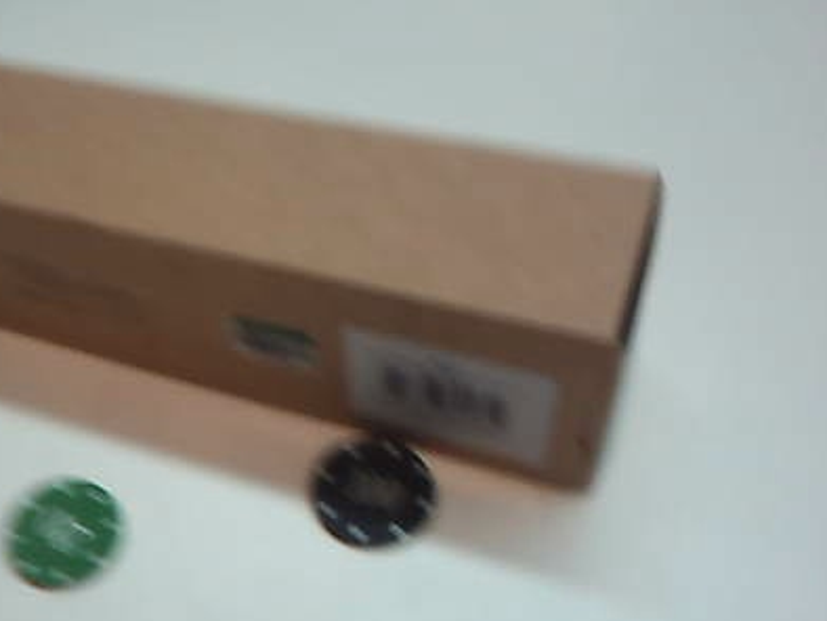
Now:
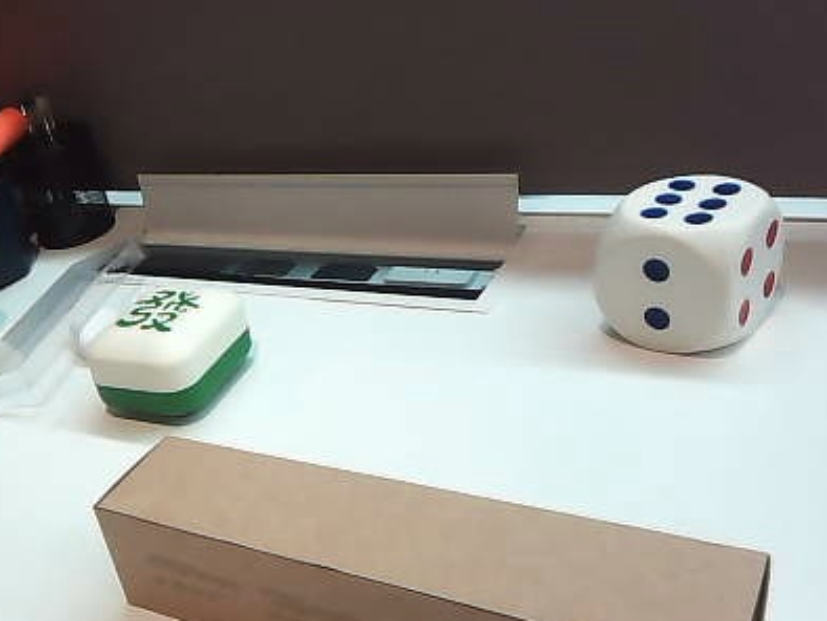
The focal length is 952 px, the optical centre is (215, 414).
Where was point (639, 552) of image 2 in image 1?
[500, 184]
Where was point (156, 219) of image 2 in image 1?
out of view
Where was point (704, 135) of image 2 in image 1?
out of view
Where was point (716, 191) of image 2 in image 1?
out of view
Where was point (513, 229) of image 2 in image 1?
out of view
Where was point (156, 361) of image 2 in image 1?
out of view
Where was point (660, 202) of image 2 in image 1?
out of view
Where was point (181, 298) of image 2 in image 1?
out of view
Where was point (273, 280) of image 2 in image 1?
out of view
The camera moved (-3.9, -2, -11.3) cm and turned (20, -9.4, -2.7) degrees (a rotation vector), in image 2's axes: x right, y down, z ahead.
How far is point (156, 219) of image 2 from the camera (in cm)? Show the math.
Same point in image 1: out of view, so can't triangulate
Depth ~ 92.7 cm
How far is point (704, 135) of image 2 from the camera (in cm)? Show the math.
Same point in image 1: out of view, so can't triangulate
Depth ~ 66.2 cm
